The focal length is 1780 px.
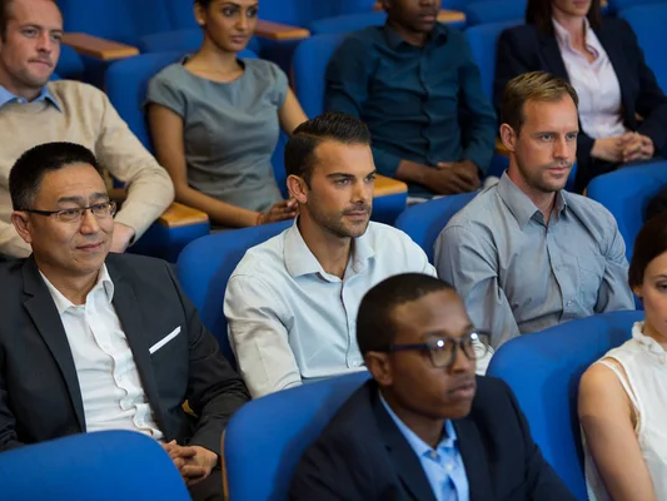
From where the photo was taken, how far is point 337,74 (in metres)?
5.37

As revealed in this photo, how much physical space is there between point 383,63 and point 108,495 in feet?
10.8

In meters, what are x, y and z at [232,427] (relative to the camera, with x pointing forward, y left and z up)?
(2.48, 0.14, -0.25)

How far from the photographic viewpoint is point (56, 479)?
2.31 m

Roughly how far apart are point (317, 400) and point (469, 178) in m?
2.80

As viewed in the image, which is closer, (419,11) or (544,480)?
(544,480)

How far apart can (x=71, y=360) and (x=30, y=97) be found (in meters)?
1.53

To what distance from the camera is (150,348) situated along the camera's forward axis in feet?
10.9

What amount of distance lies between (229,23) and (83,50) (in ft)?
2.55

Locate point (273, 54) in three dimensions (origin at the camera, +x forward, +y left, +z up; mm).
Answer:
(6030, 204, 664)

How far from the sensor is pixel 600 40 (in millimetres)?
5840

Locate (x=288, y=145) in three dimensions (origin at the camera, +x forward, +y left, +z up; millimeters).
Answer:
(3807, 96, 224)

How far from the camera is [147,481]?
2.38 meters

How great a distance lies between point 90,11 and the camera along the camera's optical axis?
6469 millimetres

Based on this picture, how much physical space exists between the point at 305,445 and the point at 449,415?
229 mm

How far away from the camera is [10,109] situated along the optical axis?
4.49 meters

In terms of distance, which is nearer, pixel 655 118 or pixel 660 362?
pixel 660 362

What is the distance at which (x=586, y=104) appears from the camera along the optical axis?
5732 millimetres

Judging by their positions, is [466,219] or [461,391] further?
[466,219]

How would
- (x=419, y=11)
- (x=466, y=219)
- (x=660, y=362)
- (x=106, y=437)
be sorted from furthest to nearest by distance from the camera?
(x=419, y=11), (x=466, y=219), (x=660, y=362), (x=106, y=437)

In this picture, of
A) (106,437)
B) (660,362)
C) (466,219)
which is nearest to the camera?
(106,437)

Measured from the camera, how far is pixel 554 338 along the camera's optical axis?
9.94 ft

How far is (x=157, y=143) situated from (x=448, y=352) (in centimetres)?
258
